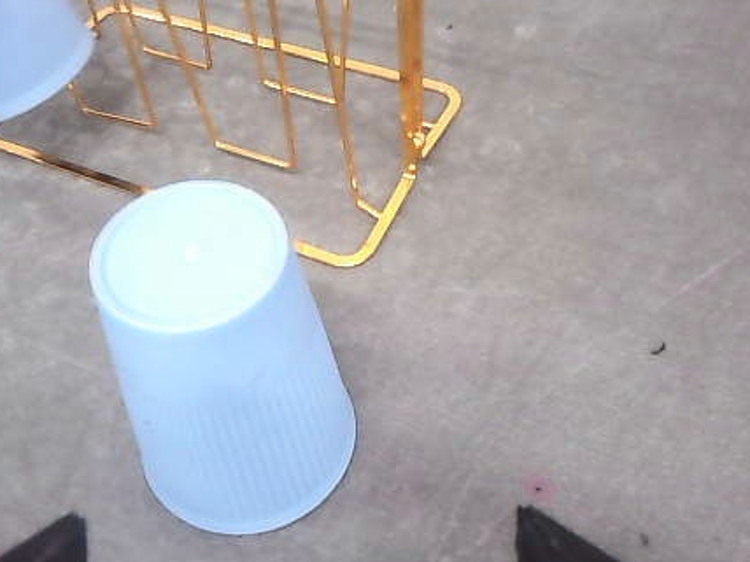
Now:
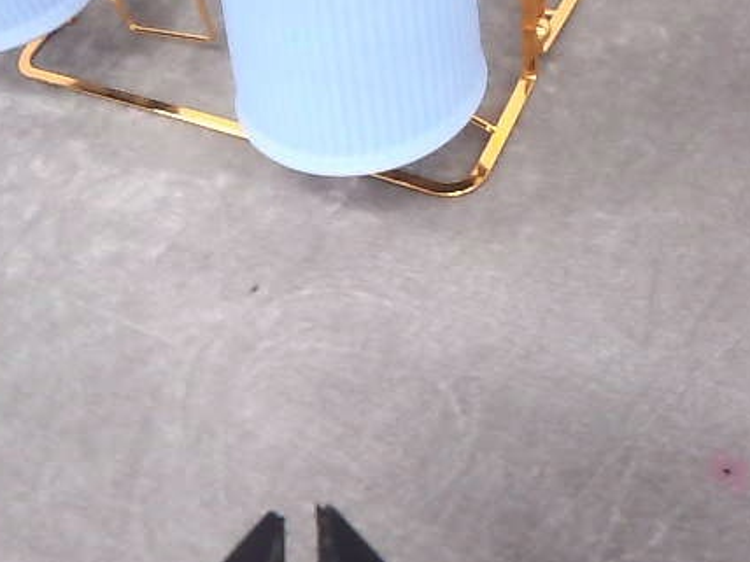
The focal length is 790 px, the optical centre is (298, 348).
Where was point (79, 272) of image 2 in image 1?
[27, 314]
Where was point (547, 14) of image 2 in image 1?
[425, 126]
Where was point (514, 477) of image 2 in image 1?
[377, 490]
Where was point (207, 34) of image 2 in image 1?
[149, 120]
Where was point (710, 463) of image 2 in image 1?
[526, 482]
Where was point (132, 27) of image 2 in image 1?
[84, 109]
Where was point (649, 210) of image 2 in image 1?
[495, 286]
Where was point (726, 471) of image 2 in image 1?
[537, 489]
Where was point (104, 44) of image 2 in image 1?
[59, 122]
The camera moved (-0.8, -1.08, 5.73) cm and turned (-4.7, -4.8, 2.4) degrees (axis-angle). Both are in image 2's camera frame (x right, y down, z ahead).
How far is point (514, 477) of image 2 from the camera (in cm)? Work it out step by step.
Same point in image 1: (377, 490)
Lens distortion: small
With the camera's turn undone = (377, 490) rotated by (4.7, 4.8, -2.4) degrees = (448, 420)
Shift in x = 448 - 514 = -66 px
Pixels from centre = 448 - 298 = 150 px
Depth = (focal length * move right - pixels from centre * move ahead) / shift = (790 * (-0.8) - 150 * 5.73) / (-66) = (-632 - 859.5) / (-66) = -1491.5 / (-66) = 22.6 cm
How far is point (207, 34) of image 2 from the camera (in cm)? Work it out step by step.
Same point in image 1: (149, 120)
Lens distortion: small
With the camera's turn undone = (149, 120) rotated by (4.7, 4.8, -2.4) degrees = (203, 57)
Shift in y = 57 - 34 = 23 px
Pixels from centre = 57 - 348 = -291 px
Depth = (focal length * move down - pixels from centre * move ahead) / shift = (790 * (-1.08) - (-291) * 5.73) / 23 = (-853.2 - (-1667.43)) / 23 = 814.23 / 23 = 35.4 cm
